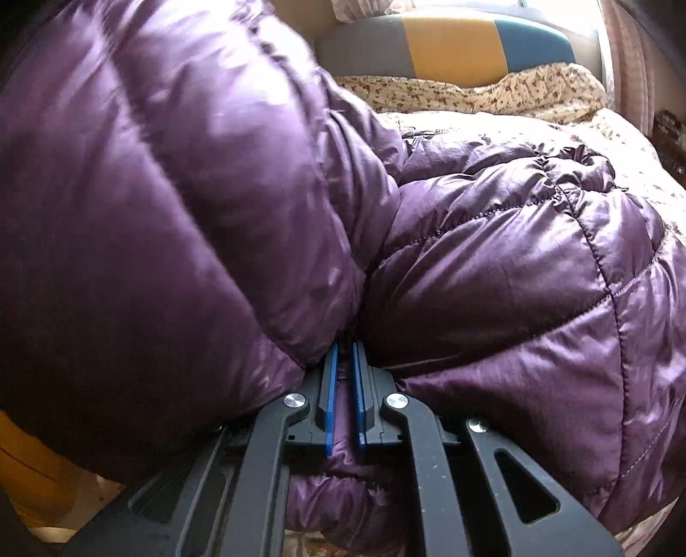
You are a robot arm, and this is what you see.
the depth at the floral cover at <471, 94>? Its depth is about 62.7 centimetres.
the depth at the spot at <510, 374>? Its depth is about 6.3 centimetres.
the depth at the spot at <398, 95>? Its depth is about 74.6 centimetres.
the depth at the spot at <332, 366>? Its depth is about 9.3 centimetres.
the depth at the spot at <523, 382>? Its depth is about 5.9 centimetres.
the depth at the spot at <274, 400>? Its depth is about 7.3 centimetres.
